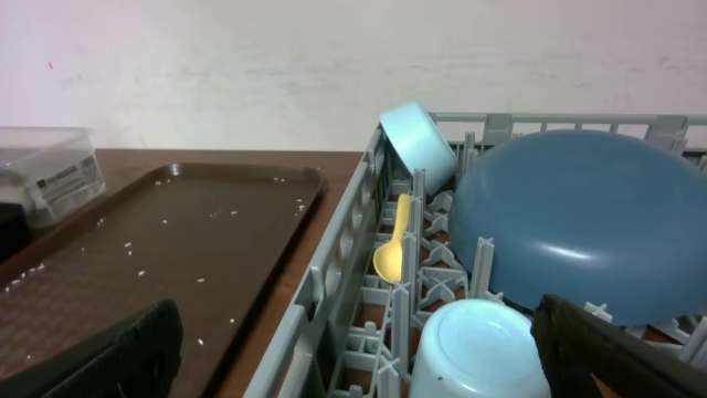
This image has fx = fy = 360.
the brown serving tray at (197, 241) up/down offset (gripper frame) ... down: 15.3 cm
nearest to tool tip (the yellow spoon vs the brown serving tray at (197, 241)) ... yellow spoon
